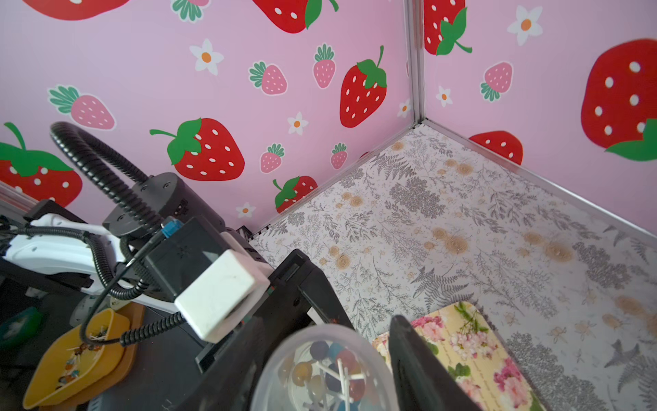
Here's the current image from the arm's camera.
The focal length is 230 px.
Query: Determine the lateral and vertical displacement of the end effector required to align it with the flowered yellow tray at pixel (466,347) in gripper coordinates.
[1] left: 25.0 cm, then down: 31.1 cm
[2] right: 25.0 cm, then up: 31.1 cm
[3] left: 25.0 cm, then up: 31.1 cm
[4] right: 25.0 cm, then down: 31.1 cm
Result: [4] right: 25.0 cm, then down: 31.1 cm
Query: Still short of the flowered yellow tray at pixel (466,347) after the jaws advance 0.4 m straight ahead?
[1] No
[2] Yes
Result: [1] No
